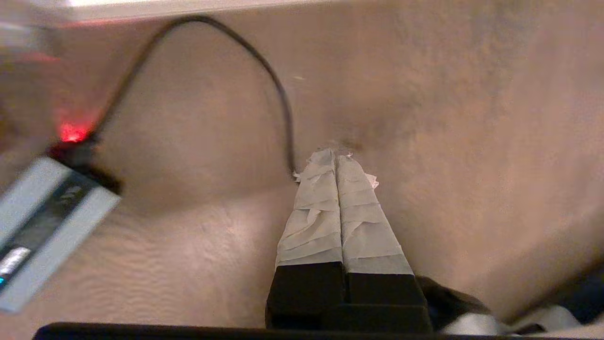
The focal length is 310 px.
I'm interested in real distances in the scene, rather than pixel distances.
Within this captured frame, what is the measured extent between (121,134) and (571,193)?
4.812 ft

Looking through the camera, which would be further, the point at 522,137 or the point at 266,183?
the point at 522,137

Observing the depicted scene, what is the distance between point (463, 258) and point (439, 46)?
665mm

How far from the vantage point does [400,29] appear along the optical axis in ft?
2.076

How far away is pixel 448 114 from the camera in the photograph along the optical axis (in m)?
0.767

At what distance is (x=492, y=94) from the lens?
82.4 cm

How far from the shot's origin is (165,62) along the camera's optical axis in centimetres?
46.3

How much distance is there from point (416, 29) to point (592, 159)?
977 mm

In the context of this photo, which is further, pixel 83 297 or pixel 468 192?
pixel 468 192

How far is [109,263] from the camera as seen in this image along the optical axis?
0.513 m

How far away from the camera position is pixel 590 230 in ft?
3.981

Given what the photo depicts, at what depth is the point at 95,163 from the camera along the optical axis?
1.513ft

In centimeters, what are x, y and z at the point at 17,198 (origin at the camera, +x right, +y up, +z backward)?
(-36.5, -3.2, -39.2)

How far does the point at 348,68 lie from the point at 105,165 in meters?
0.462

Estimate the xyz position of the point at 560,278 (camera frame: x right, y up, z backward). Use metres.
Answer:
(1.019, -0.413, -1.186)

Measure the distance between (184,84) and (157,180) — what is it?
6.42 inches

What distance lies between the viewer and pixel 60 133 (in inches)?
16.98

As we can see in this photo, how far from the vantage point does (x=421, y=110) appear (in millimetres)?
723

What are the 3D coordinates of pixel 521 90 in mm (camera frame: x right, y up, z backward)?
(646, 244, -889)

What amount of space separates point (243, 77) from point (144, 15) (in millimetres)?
170

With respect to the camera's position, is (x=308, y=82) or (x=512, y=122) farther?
(x=512, y=122)
